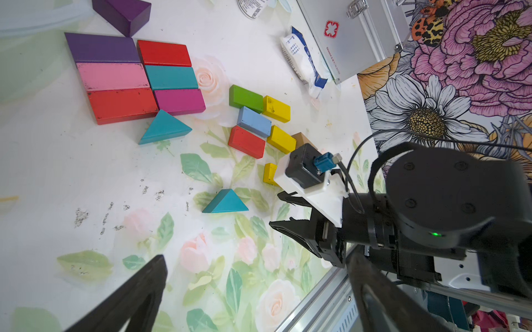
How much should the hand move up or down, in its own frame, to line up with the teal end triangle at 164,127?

up by 23 millimeters

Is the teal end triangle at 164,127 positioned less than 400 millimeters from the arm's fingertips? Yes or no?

yes

